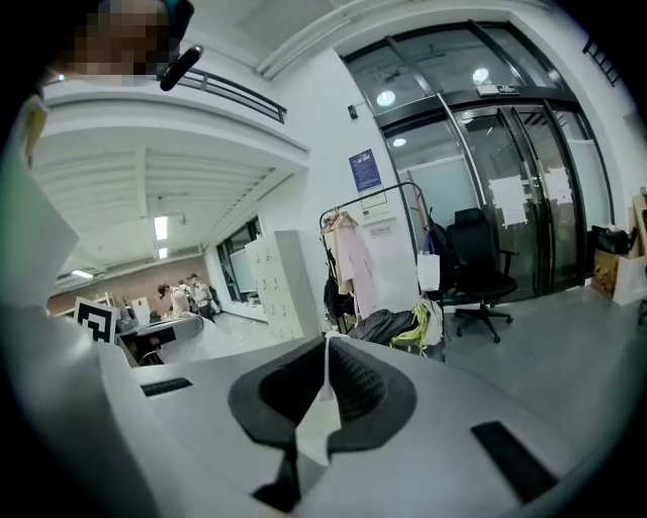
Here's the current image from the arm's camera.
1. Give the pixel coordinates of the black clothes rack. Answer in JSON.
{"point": [376, 238]}
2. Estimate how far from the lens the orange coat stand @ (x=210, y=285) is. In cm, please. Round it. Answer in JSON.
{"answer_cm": null}
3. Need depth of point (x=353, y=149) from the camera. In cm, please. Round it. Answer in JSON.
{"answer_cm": 162}
